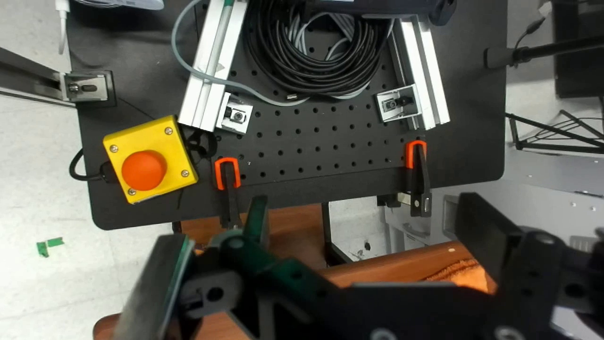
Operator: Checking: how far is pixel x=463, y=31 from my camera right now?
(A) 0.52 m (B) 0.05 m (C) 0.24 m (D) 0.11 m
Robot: A
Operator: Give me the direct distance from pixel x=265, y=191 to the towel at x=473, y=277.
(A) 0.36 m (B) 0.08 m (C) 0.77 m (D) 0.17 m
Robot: A
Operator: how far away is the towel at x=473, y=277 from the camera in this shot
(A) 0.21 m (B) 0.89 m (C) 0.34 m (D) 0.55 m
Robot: D
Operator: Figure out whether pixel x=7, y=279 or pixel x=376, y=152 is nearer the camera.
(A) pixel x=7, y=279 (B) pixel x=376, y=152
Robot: B
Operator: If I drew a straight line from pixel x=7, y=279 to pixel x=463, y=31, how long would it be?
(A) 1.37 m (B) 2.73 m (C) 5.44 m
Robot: A
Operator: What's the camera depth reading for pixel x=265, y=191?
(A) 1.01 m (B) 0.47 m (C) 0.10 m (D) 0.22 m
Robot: B
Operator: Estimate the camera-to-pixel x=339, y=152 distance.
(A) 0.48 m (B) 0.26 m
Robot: A
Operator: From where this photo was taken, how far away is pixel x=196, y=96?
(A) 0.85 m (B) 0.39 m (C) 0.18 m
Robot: B
